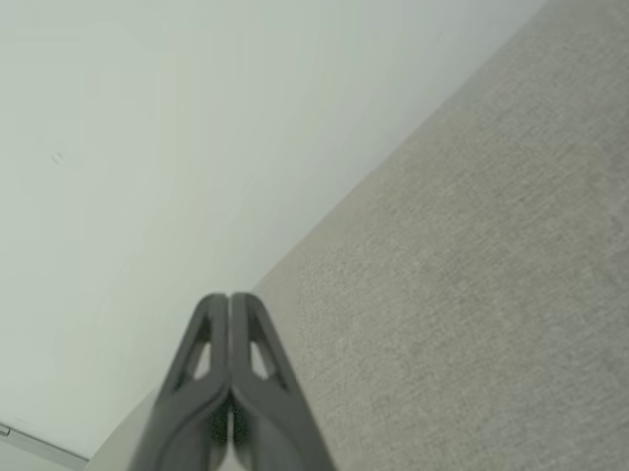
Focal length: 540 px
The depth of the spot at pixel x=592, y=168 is 10.8 inches.
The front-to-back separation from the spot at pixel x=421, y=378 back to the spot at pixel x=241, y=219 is 17.3 inches.
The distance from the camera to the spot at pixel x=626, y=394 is 7.9 inches.
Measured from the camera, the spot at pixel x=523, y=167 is 12.3 inches away.
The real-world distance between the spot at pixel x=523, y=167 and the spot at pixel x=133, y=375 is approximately 30.0 inches.
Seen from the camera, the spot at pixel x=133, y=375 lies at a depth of 34.8 inches.
